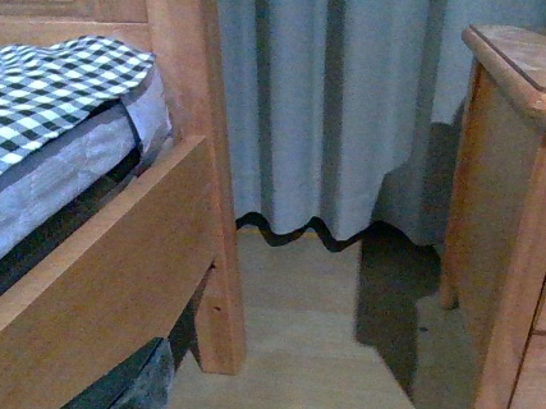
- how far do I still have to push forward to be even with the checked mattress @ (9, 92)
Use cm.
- 29.8 cm.
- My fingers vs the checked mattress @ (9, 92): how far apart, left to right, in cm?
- Left by 23.9 cm.
